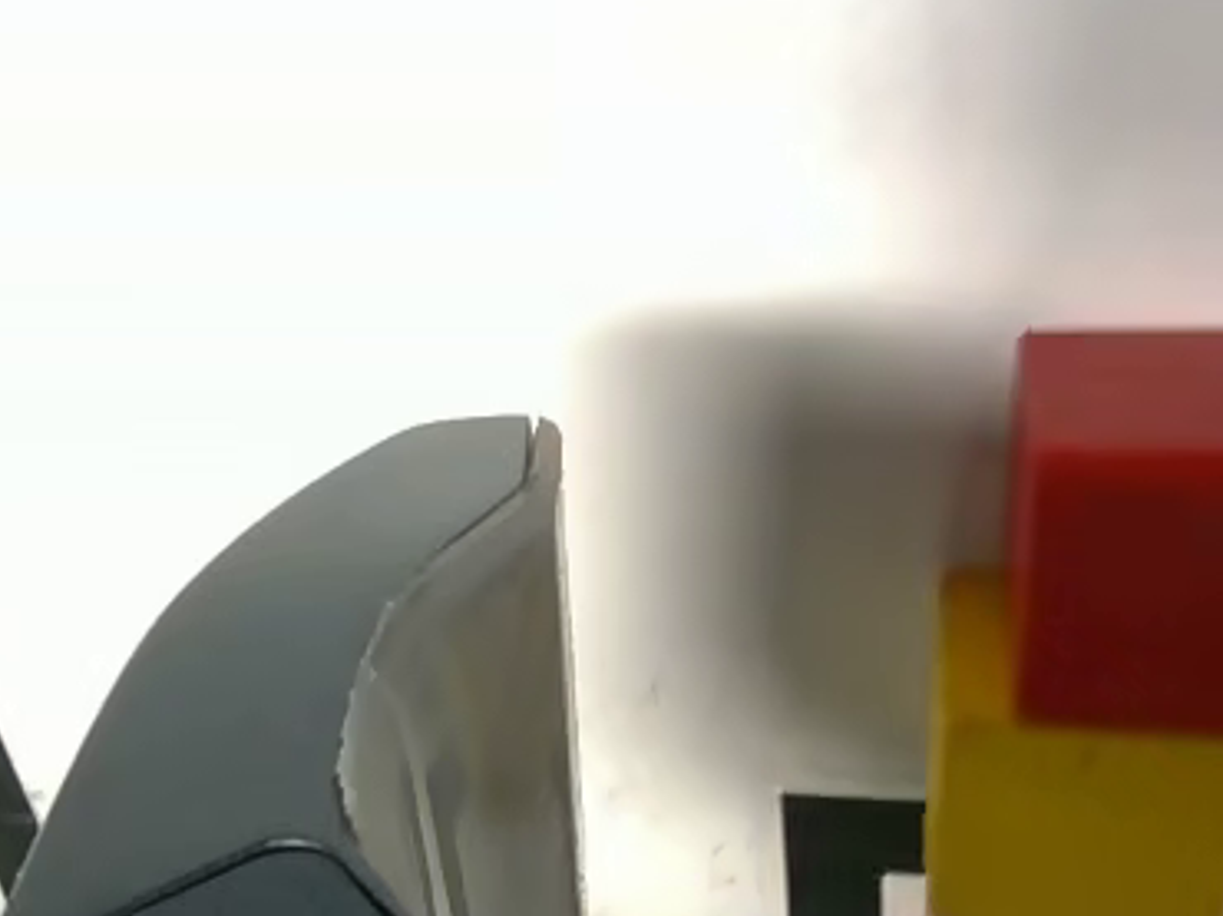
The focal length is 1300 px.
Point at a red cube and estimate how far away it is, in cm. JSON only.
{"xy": [1204, 481], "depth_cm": 14.9}
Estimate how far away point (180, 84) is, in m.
0.198
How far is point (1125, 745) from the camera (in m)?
0.170
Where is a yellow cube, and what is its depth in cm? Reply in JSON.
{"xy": [1072, 838], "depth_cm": 17.9}
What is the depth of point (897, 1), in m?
0.167
